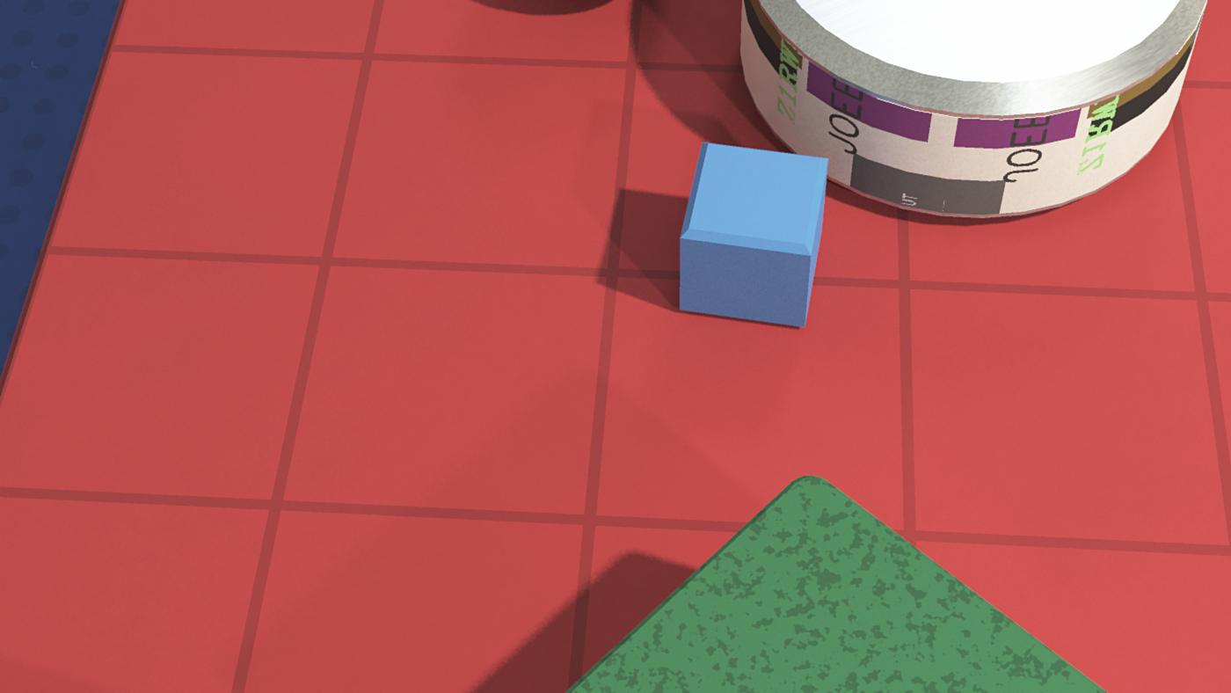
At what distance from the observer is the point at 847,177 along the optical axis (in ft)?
1.184

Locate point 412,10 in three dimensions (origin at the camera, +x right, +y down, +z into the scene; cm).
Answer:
(-4.1, -6.8, 40.0)

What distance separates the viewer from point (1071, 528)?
1.060 feet

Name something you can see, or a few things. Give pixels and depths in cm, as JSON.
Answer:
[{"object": "cube", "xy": [752, 234], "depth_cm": 33.3}]

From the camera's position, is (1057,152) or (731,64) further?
(731,64)

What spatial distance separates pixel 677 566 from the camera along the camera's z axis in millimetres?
321

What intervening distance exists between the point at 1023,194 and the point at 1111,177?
1.9cm

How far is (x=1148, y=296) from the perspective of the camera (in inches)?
13.84

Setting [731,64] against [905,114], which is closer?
[905,114]

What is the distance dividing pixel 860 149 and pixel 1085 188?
1.68 inches

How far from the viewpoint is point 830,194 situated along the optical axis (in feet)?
1.207

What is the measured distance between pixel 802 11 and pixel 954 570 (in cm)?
10.2

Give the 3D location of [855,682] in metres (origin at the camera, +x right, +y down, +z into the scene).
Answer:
(0.032, 0.045, 0.266)

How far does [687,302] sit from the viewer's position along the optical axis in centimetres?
34.9

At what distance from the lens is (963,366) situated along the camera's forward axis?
13.52 inches

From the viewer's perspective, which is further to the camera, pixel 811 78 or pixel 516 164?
pixel 516 164

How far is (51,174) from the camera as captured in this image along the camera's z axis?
4.241 feet

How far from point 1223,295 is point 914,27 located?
7.4 centimetres
